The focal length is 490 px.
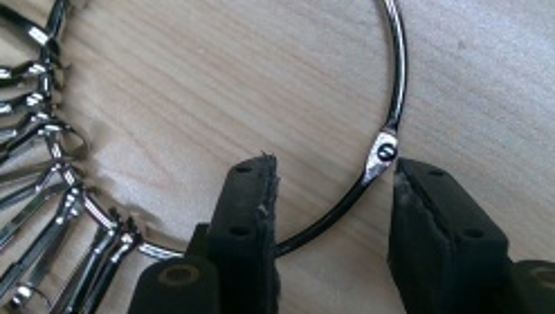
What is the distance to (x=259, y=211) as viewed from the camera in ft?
0.27

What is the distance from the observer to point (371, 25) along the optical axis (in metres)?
0.12

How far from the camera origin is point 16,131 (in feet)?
0.39

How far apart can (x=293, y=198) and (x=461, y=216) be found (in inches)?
1.90

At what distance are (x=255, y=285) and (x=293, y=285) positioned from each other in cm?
4.4

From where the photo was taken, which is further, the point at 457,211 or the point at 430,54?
the point at 430,54

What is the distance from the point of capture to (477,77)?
113mm

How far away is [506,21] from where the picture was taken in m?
0.11

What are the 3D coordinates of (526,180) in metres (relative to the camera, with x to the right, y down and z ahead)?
(0.058, 0.006, 0.112)

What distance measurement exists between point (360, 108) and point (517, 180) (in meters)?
0.04

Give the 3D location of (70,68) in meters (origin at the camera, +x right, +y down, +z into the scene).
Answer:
(-0.050, -0.022, 0.122)

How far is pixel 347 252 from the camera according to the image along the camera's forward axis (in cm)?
11.5

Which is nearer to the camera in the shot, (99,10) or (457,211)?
(457,211)

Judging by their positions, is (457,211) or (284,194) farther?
(284,194)

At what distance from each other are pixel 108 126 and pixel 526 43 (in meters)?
0.10

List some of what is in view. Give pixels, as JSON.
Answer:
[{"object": "big steel key ring", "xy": [389, 57]}]

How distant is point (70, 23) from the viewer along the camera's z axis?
122 mm

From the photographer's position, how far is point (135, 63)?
4.74 inches
